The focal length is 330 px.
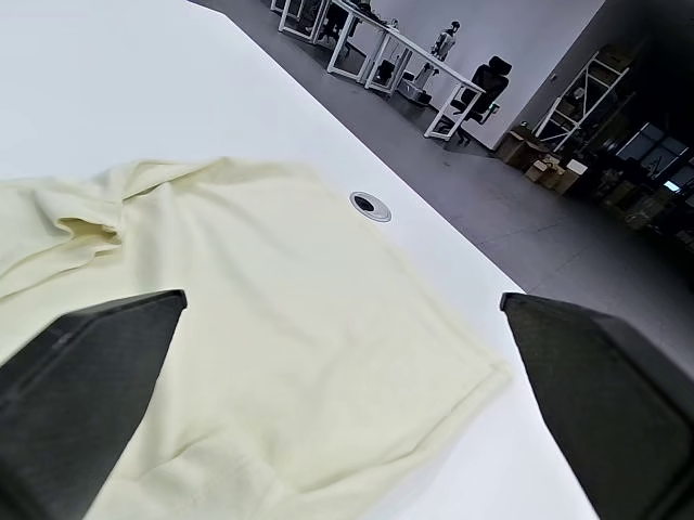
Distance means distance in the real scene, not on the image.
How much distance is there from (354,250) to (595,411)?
0.273 metres

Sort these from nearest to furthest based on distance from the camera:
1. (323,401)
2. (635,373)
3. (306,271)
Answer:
(635,373) → (323,401) → (306,271)

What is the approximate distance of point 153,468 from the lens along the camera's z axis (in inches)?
5.46

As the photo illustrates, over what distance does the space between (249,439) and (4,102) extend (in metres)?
0.320

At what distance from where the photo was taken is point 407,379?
9.56 inches

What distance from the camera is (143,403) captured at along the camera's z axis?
0.079 metres

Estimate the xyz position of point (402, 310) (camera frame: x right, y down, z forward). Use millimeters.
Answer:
(52, 29, 297)

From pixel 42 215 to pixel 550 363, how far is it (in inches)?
10.51

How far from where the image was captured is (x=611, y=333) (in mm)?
61

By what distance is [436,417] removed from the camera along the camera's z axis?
0.231 m

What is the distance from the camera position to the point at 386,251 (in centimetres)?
35.2

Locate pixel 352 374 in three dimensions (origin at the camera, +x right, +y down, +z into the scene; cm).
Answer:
(0.5, 6.6, 22.5)

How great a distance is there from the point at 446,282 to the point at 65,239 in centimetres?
32.5

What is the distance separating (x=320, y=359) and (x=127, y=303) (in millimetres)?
158

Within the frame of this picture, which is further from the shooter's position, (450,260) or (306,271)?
(450,260)

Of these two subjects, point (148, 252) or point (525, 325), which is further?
point (148, 252)

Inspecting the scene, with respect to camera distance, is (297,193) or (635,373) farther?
(297,193)

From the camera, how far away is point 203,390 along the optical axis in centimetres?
17.3

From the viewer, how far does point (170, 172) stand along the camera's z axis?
275 millimetres

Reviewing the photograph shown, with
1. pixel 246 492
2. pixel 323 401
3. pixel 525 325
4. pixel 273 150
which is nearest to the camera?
pixel 525 325

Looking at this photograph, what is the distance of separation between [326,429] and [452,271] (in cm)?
25.9

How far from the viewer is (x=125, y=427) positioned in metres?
0.072

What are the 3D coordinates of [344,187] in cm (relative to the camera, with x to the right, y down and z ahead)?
(-0.2, -11.3, 41.1)
